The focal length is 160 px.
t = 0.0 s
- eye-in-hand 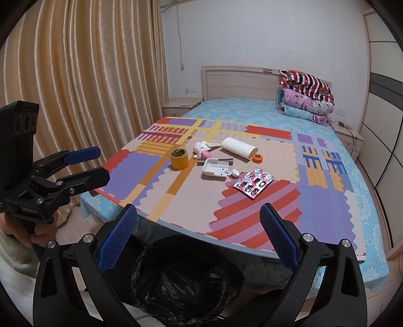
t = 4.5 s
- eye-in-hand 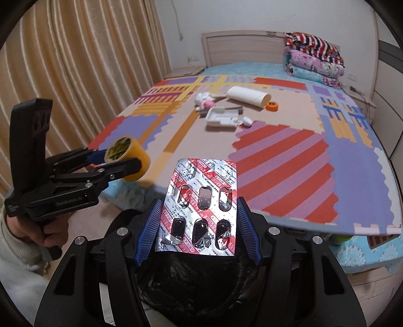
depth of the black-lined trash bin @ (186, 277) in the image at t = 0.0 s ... 0.4 metres
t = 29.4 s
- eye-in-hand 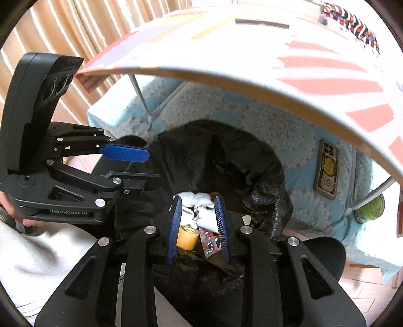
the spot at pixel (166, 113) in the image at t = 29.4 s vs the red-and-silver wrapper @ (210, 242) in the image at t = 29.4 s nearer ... The red-and-silver wrapper @ (210, 242) in the image at t = 29.4 s
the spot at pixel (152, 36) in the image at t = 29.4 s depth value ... 0.2 metres
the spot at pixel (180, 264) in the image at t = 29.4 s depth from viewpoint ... 0.2 metres
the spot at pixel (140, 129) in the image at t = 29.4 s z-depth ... 0.5 metres
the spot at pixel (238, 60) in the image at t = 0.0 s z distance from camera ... 1.7 metres
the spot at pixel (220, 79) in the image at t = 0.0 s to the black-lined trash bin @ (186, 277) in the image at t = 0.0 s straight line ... 2.2 metres
